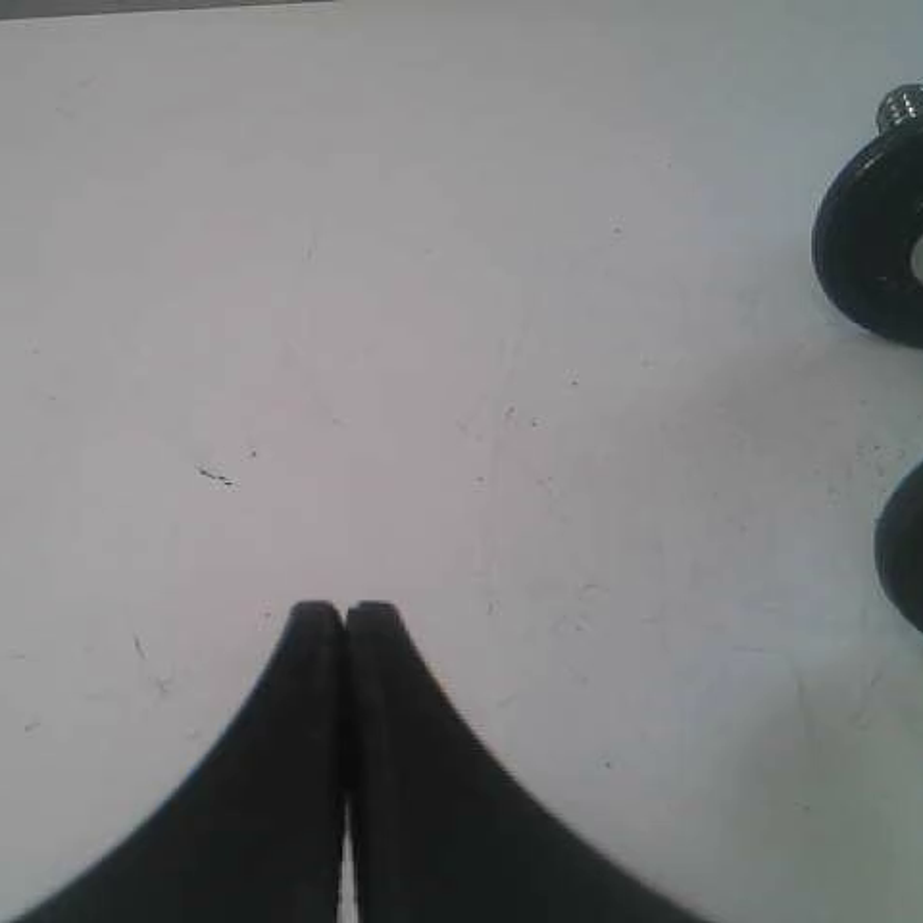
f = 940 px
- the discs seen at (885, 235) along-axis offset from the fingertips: 23.5cm
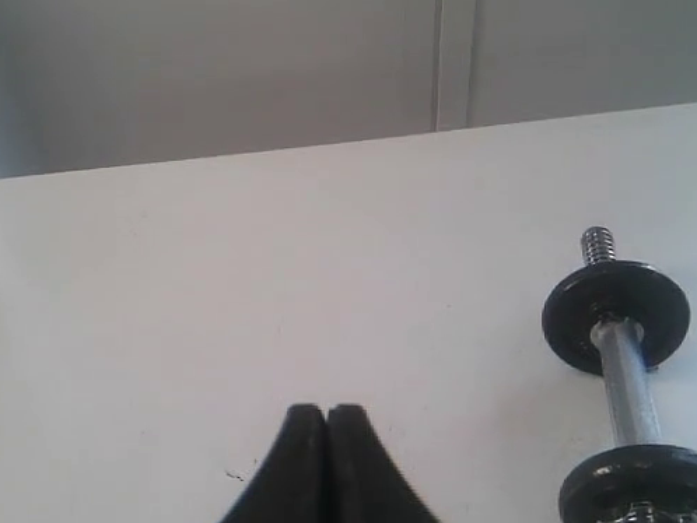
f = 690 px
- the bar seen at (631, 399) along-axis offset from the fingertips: 24.2cm
